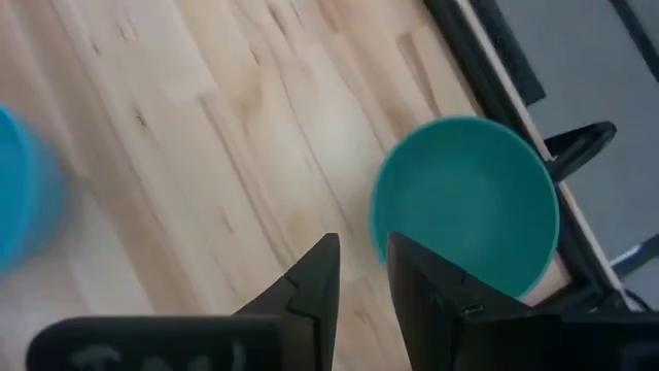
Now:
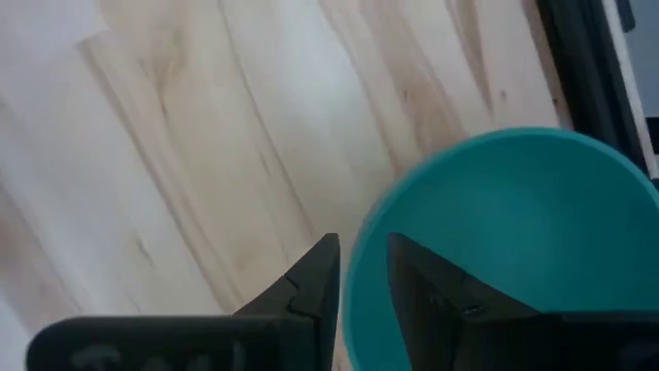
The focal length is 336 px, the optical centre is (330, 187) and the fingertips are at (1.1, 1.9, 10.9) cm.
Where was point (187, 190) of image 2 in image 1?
[258, 180]
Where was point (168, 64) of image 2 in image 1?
[249, 107]
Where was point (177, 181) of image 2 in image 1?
[251, 175]
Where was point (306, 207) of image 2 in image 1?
[334, 190]
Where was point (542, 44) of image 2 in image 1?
[462, 80]
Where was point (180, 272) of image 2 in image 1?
[250, 236]
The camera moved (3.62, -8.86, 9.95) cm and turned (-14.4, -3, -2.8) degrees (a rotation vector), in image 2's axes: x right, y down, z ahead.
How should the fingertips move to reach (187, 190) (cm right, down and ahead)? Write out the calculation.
Same point in image 1: (258, 180)
Lens distortion: small
Without the rotation = (258, 180) rotated by (14.4, 3, 2.8) degrees = (276, 90)
Parallax in y = 90 - 190 = -100 px
Pixels from centre = 90 - 187 = -97 px
Depth = (focal length · move down - pixels from centre · move ahead) / parallax = (336 · (-8.86) - (-97) · 9.95) / (-100) = (-2976.96 - (-965.15)) / (-100) = -2011.81 / (-100) = 20.1 cm
Right of the camera = (x - centre x) · depth / focal length = (187 - 330) · 20.1 / 336 = -8.6 cm
Down from the camera = (y - centre y) · depth / focal length = (190 - 187) · 20.1 / 336 = 0.2 cm
From the fingertips = (right, down, depth) - fingertips = (-8.6, 0.2, 20.1) - (1.1, 1.9, 10.9) = (-9.7, -1.7, 9.2) cm
Would closing now pinch that exact spot? no
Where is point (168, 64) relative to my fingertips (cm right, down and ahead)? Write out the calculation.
Same point in image 1: (249, 107)
Lens distortion: small
Without the rotation = (249, 107) rotated by (14.4, 3, 2.8) degrees = (267, 8)
Parallax in x = 267 - 168 = 99 px
Pixels from centre = 267 - 330 = -63 px
Depth = (focal length · move right - pixels from centre · move ahead) / parallax = (336 · 3.62 - (-63) · 9.95) / 99 = (1216.32 - (-626.85)) / 99 = 1843.17 / 99 = 18.6 cm
Right of the camera = (x - centre x) · depth / focal length = (168 - 330) · 18.6 / 336 = -9.0 cm
Down from the camera = (y - centre y) · depth / focal length = (64 - 187) · 18.6 / 336 = -6.8 cm
From the fingertips = (right, down, depth) - fingertips = (-9.0, -6.8, 18.6) - (1.1, 1.9, 10.9) = (-10.1, -8.7, 7.7) cm
Would closing now pinch that exact spot? no
